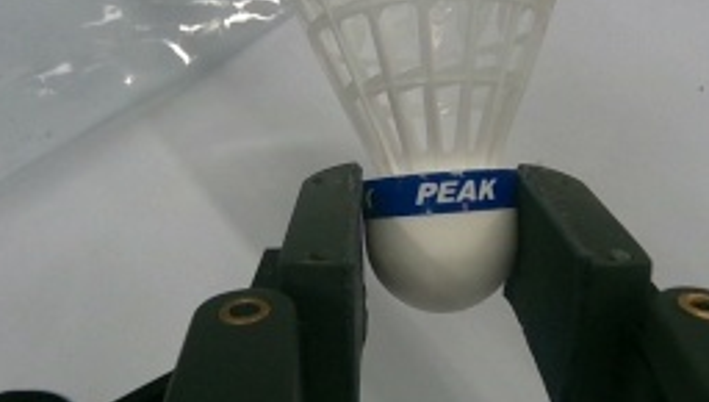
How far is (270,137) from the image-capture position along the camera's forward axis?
0.636ft

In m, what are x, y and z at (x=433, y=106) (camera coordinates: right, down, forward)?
(0.014, -0.016, 0.102)

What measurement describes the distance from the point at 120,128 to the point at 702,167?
18.5 cm

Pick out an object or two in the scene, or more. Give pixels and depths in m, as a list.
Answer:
- shuttlecock [438,76]: 0.100 m

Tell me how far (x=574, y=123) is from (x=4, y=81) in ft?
0.616

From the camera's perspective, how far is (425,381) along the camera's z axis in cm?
15.7

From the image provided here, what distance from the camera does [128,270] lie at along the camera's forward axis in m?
0.175

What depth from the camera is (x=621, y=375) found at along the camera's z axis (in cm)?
7.7

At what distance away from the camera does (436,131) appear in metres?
0.103

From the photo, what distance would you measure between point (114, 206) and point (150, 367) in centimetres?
5.1

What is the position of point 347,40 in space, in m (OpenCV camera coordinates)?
(-0.001, -0.027, 0.102)

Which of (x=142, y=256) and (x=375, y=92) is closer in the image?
(x=375, y=92)

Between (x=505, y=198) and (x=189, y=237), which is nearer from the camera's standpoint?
(x=505, y=198)

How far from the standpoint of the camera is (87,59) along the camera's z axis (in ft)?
0.693

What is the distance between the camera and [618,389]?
7.7cm

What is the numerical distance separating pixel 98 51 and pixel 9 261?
0.077 m

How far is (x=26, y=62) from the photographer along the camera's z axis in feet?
0.693
